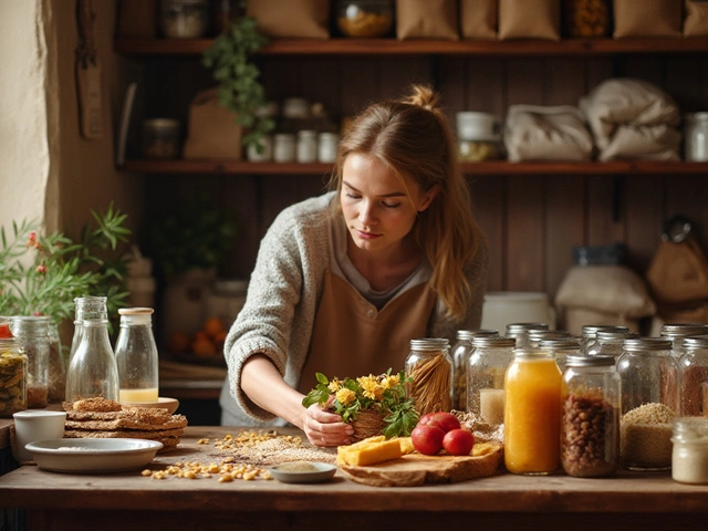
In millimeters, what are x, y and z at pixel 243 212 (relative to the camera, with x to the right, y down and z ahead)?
(-443, -212, 3879)

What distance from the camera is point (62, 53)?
2936 mm

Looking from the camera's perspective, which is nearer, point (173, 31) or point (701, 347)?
point (701, 347)

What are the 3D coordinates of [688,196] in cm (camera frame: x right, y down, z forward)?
(132, -27, 380)

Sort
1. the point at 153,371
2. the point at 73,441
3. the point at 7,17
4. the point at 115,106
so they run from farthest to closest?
the point at 115,106, the point at 7,17, the point at 153,371, the point at 73,441

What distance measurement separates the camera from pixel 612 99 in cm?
346

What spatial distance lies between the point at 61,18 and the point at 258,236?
125 cm

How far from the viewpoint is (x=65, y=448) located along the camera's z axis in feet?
5.42

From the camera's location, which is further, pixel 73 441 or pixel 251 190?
pixel 251 190

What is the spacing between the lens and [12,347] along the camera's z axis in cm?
191

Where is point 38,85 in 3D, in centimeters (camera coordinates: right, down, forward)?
(-92, -52, 281)

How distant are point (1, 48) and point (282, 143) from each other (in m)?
1.10

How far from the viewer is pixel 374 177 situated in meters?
2.14

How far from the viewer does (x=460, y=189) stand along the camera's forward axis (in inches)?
95.6

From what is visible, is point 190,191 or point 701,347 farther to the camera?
point 190,191

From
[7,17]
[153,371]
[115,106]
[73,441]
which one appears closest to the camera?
[73,441]

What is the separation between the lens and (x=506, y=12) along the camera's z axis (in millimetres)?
3449

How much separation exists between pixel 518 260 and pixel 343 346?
1.58 m

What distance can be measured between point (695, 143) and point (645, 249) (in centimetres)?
50

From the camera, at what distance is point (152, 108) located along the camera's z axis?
389 centimetres

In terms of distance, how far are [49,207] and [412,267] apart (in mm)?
1116

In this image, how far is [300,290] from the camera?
2.37 metres

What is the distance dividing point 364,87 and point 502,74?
55cm
